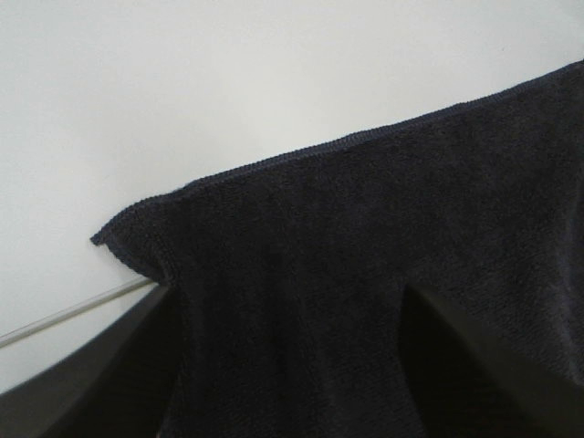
**Between the surface at column 455, row 399 and the surface at column 371, row 409, which is at greater depth?**
the surface at column 371, row 409

**distance camera the surface at column 149, row 306
Give it in mm.**
about 102 mm

**Check whether the surface at column 380, row 411 lies at a greater depth than the surface at column 133, row 364. True or false?**
true

**What is the depth value of the surface at column 513, row 421 (mm)?**
about 67 mm

**Tell me the distance from the viewpoint to the surface at column 97, row 411. Give it in mm.**
about 70 mm

**Work out how far the surface at column 371, row 409 is from the surface at column 455, row 399. Give it in mm.**
about 92 mm

